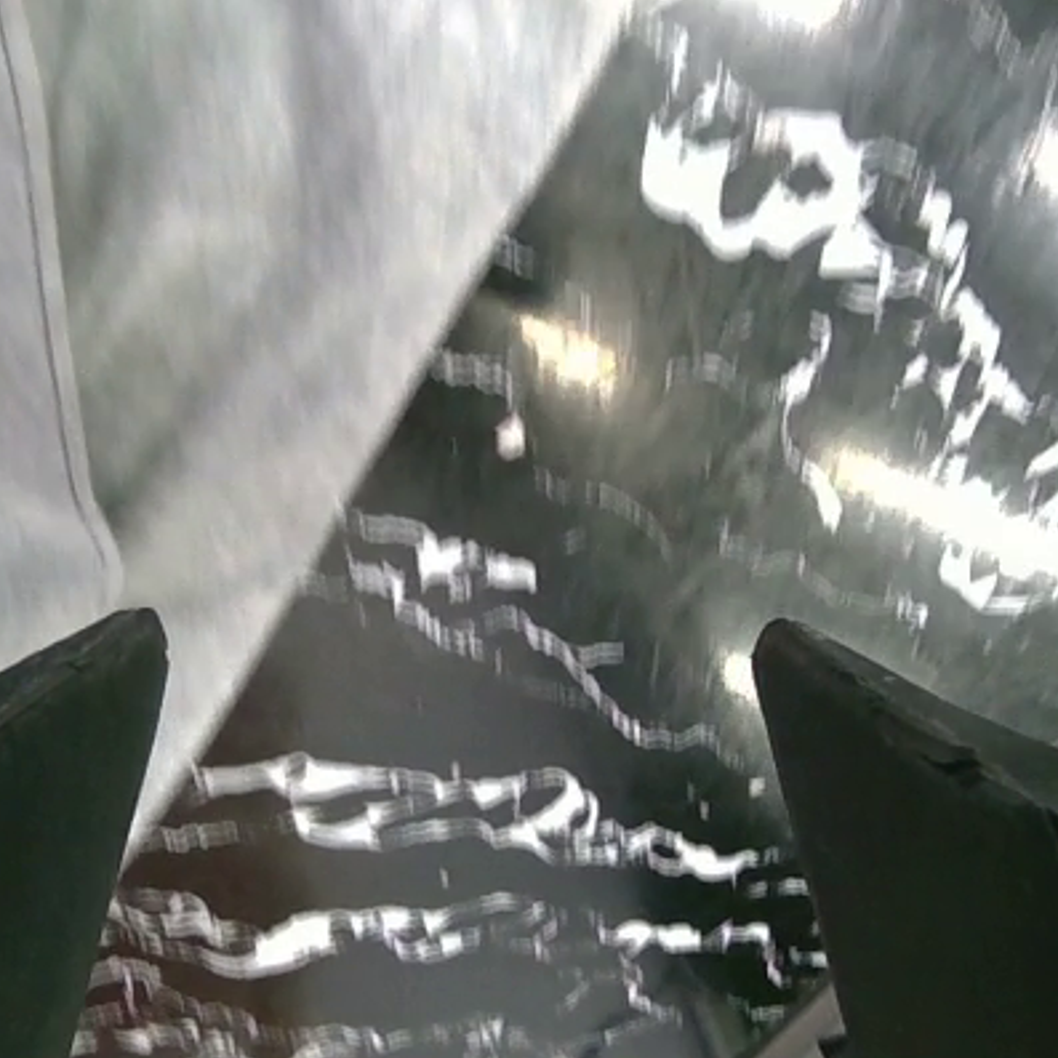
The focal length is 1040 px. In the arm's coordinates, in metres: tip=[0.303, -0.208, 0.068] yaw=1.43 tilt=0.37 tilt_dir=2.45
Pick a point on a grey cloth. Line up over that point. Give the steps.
Grey cloth: at (70, 195)
Going straight down, the gripper lands at: (402, 457)
Gap right in the image ≈ -0.051 m
Gap up in the image ≈ 0.051 m
Image right, in the arm's axes = (cos(yaw), sin(yaw)) = (cos(1.43), sin(1.43)) = (0.140, 0.990)
Image up, in the arm's axes = (-sin(yaw), cos(yaw)) = (-0.990, 0.140)
Move = gap right * image right + gap up * image up = -0.051 * (0.140, 0.990) + 0.051 * (-0.990, 0.140) = (-0.058, -0.043) m
Goal = tip + move = (0.303, -0.208) + (-0.058, -0.043) = (0.245, -0.251) m
Distance to move = sqrt((-0.058)^2 + (-0.043)^2) = 0.072 m
Lined up before moving (within 0.02 m)? 0.072 >= 0.02, so no
